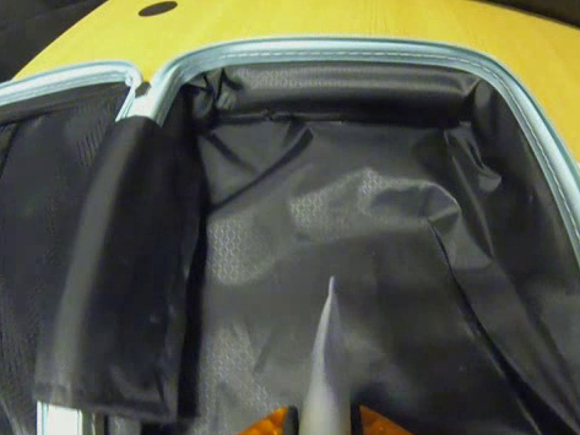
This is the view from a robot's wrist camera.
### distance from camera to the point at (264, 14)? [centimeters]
40.9 cm

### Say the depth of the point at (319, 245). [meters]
0.213 m

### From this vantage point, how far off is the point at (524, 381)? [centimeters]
14.9 cm

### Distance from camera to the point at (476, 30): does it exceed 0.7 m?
no

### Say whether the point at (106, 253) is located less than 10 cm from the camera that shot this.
no

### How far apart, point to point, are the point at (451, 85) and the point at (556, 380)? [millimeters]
203 mm

